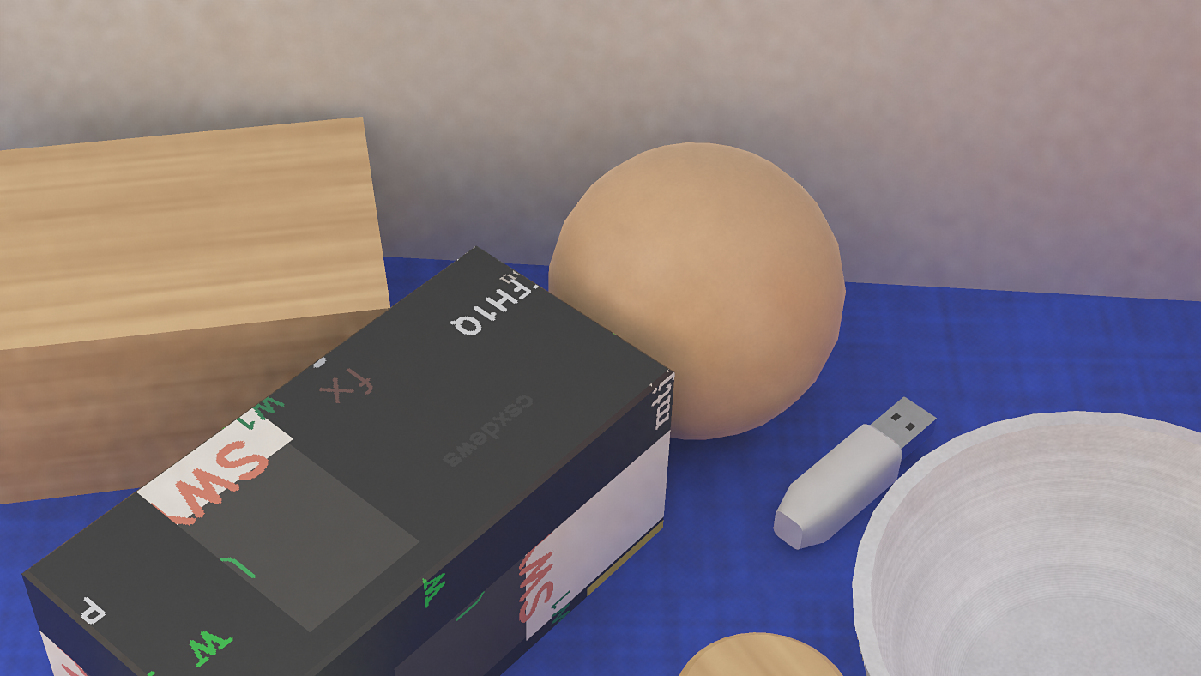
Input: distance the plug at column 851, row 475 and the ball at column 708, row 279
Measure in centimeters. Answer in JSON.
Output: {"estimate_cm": 5.0}
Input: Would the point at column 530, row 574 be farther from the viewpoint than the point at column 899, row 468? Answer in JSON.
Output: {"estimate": false}
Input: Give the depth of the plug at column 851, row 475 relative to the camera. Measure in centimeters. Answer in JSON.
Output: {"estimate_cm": 35.0}
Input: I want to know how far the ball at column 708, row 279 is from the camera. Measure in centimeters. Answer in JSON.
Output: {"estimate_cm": 33.1}
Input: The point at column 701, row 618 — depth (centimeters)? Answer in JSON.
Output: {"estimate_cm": 34.0}
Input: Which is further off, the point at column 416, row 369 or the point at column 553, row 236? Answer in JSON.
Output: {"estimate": "point at column 553, row 236"}
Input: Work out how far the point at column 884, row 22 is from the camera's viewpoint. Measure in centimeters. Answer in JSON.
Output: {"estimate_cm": 35.5}
